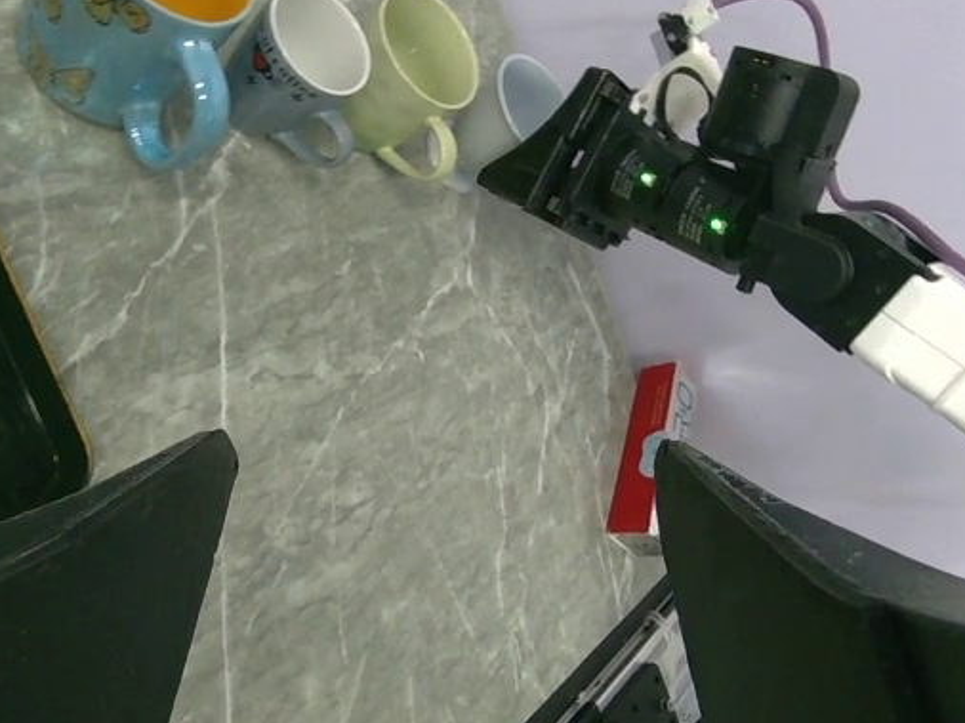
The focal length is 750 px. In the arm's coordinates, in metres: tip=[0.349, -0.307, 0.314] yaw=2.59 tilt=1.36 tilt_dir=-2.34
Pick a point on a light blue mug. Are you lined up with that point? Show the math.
Light blue mug: at (132, 10)
Where the gripper would land if lowered vertically: (20, 567)
Gap right in the image ≈ -0.035 m, after correcting for the viewing angle (in raw pixels, the point is right of the landing spot)
Gap up in the image ≈ 0.233 m
Image right, in the arm's axes = (cos(yaw), sin(yaw)) = (cos(2.59), sin(2.59)) = (-0.852, 0.524)
Image up, in the arm's axes = (-sin(yaw), cos(yaw)) = (-0.524, -0.852)
Move = gap right * image right + gap up * image up = -0.035 * (-0.852, 0.524) + 0.233 * (-0.524, -0.852) = (-0.092, -0.217) m
Goal = tip + move = (0.349, -0.307) + (-0.092, -0.217) = (0.257, -0.524) m
Distance to move = sqrt((-0.092)^2 + (-0.217)^2) = 0.236 m
Lined up (within 0.02 m)? 0.236 >= 0.02, so no
